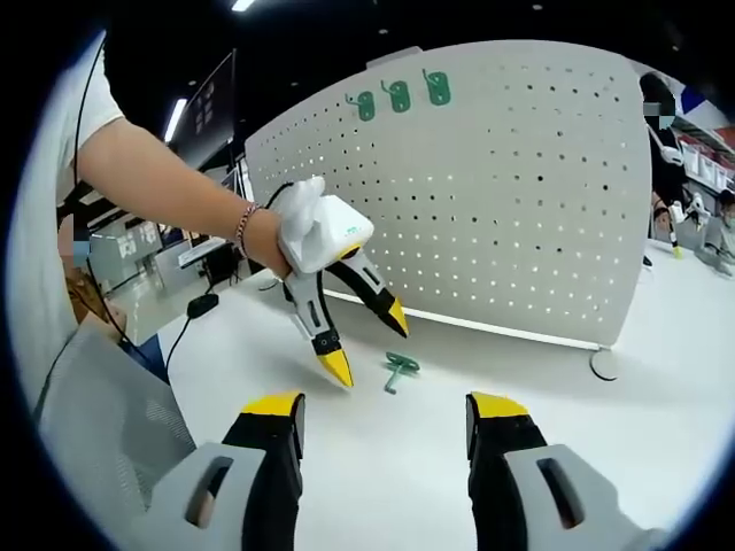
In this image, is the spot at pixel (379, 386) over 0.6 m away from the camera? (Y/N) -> N
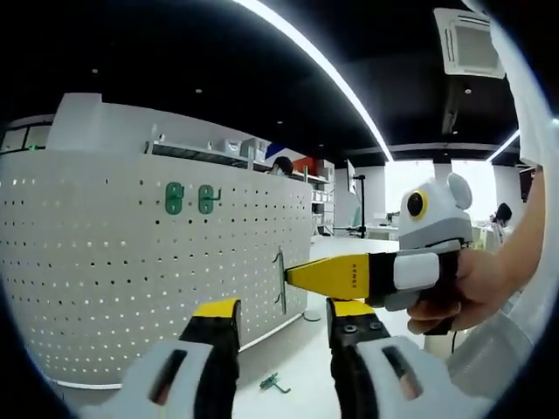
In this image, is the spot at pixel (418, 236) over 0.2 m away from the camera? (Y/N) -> N
